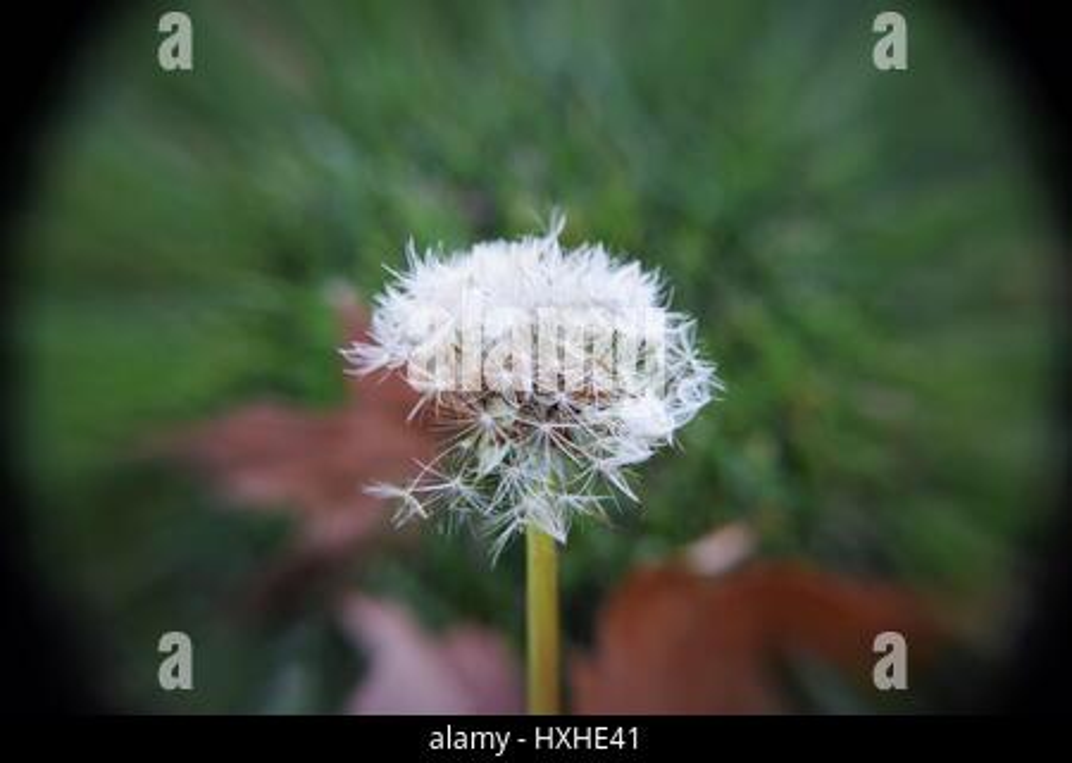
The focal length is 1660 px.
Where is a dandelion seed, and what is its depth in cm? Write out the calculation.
Pixel: (537, 380)
Edge pixels: (346, 361), (718, 389)
Span in pixels = sqrt((718 - 346)^2 + (389 - 361)^2) = 373 px
Physical span: about 3.9 cm
Depth = focal length * physical span / span in pixels = 1660 * 3.9 / 373 = 17.4 cm
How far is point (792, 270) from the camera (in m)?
0.272
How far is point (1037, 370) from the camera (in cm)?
28.3
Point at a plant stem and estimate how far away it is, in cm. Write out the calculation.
Pixel: (541, 621)
Edge pixels: (537, 528), (544, 714)
Span in pixels = sqrt((544 - 537)^2 + (714 - 528)^2) = 186 px
Physical span: about 2.1 cm
Depth = focal length * physical span / span in pixels = 1660 * 2.1 / 186 = 18.7 cm
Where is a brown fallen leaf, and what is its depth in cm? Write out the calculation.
Pixel: (734, 635)
Edge pixels: (572, 664), (925, 611)
Span in pixels = sqrt((925 - 572)^2 + (664 - 611)^2) = 357 px
Physical span: about 4.6 cm
Depth = focal length * physical span / span in pixels = 1660 * 4.6 / 357 = 21.4 cm
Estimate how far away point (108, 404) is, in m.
0.284
